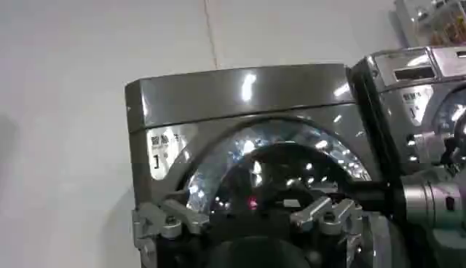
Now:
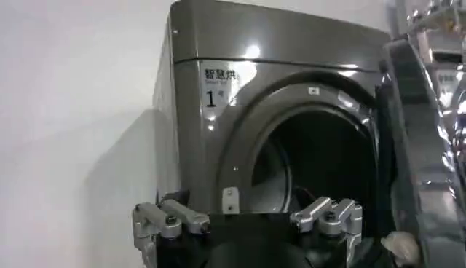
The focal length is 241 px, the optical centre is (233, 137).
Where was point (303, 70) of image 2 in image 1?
[244, 119]
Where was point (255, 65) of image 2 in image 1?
[197, 124]
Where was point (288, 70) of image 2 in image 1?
[229, 123]
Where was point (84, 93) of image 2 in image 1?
[98, 149]
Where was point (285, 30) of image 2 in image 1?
[225, 87]
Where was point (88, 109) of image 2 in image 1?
[102, 162]
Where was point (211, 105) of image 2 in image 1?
[157, 167]
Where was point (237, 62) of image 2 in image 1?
[180, 125]
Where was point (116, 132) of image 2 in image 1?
[127, 179]
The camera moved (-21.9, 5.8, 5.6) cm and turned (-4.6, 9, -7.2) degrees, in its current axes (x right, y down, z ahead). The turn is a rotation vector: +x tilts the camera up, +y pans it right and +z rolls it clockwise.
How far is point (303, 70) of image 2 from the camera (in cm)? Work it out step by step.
Same point in image 1: (244, 119)
Lens distortion: small
Corrected for the turn = (244, 119) rotated by (4.6, -9, 7.2) degrees = (209, 98)
Parallax in x = 209 - 303 = -94 px
Pixels from centre = 209 - 233 = -24 px
Depth = (focal length * move right - pixels from centre * move ahead) / parallax = (241 * (-21.9) - (-24) * 5.6) / (-94) = (-5277.9 - (-134.4)) / (-94) = -5143.5 / (-94) = 54.7 cm
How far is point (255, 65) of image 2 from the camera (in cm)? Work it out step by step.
Same point in image 1: (197, 124)
Lens distortion: small
Corrected for the turn = (197, 124) rotated by (4.6, -9, 7.2) degrees = (160, 97)
Parallax in x = 160 - 255 = -95 px
Pixels from centre = 160 - 233 = -73 px
Depth = (focal length * move right - pixels from centre * move ahead) / parallax = (241 * (-21.9) - (-73) * 5.6) / (-95) = (-5277.9 - (-408.8)) / (-95) = -4869.1 / (-95) = 51.3 cm
